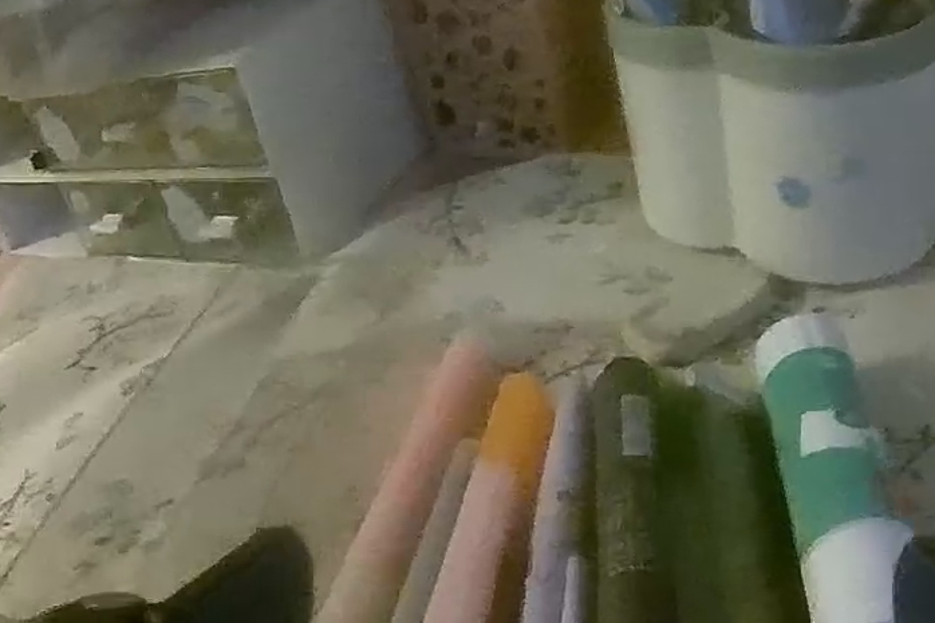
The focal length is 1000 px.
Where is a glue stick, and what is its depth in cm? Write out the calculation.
Pixel: (827, 523)
Endpoints: (790, 514), (885, 493)
Span in pixels = √((885 − 790)² + (514 − 493)²) = 97 px
True span ≈ 2.4 cm
Depth = focal length × true span / span in pixels = 1000 × 2.4 / 97 = 24.7 cm
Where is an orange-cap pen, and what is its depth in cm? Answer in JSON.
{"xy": [480, 563], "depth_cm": 24.2}
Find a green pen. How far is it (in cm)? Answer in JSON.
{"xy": [733, 548], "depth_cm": 23.2}
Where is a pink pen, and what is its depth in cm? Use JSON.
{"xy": [410, 495], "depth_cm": 28.8}
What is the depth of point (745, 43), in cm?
29.5
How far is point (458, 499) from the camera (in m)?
0.286
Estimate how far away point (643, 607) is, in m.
0.216
